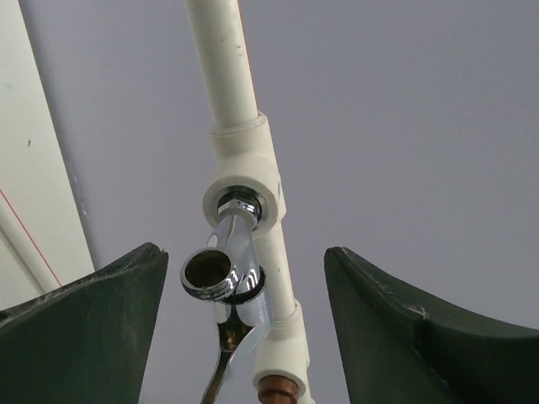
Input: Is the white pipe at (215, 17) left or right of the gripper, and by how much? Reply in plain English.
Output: Measured left/right from the fingertips, the white pipe at (215, 17) sits 14 millimeters left.
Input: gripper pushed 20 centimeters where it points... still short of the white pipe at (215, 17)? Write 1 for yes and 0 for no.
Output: 0
